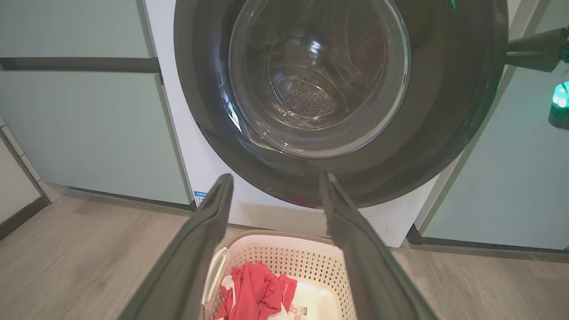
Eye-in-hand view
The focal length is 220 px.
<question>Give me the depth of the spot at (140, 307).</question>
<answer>Approx. 51 mm</answer>
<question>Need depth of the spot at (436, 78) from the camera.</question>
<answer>Approx. 327 mm</answer>
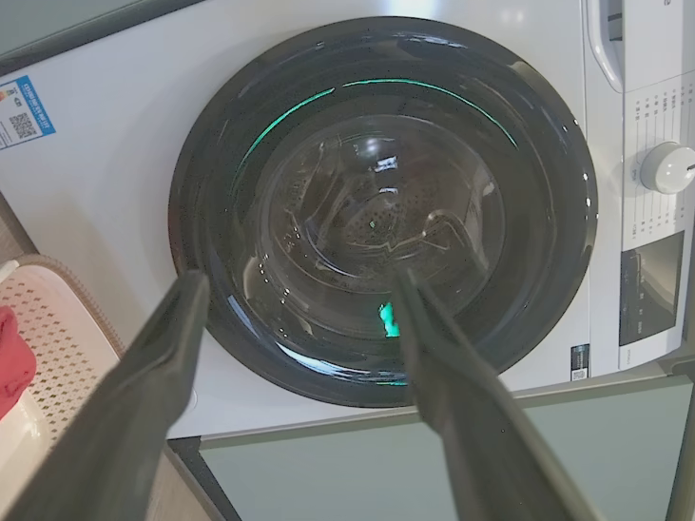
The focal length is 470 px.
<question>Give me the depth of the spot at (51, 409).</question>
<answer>Approx. 584 mm</answer>
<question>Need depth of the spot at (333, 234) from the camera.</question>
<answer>Approx. 593 mm</answer>
